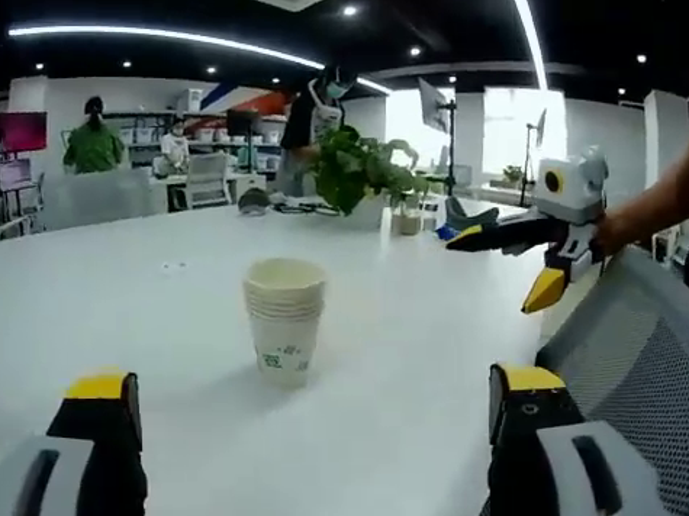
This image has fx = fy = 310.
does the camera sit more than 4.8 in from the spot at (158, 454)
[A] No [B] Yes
[B] Yes
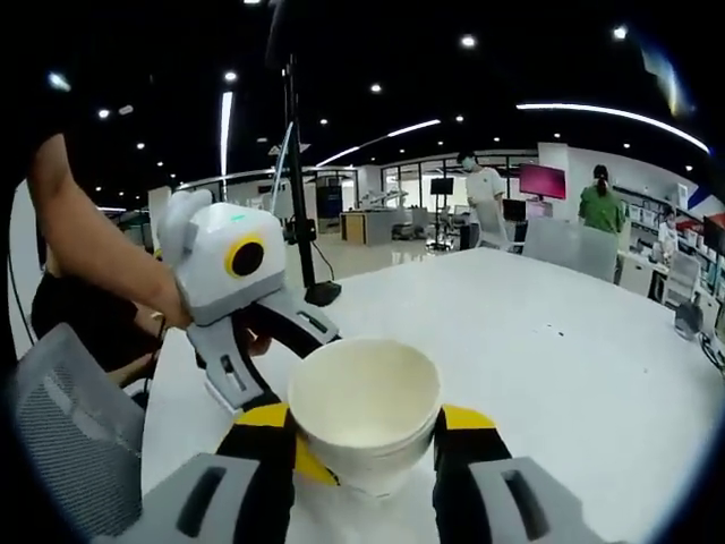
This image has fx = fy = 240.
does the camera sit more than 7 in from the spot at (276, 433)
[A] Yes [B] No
[B] No
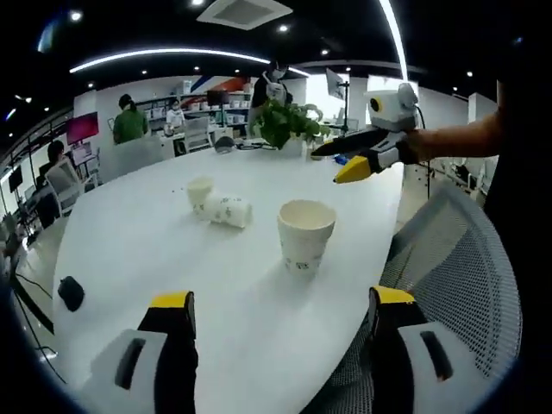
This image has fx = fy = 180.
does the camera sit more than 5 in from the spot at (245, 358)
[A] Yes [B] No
[A] Yes
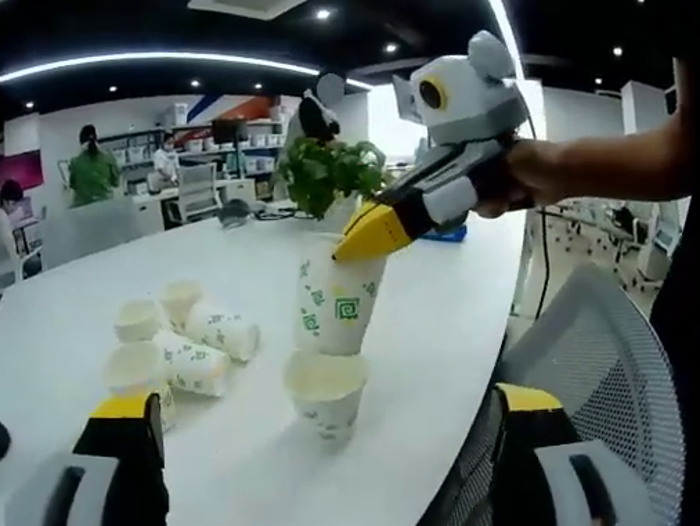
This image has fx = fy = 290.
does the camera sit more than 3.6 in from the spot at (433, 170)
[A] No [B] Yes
[B] Yes
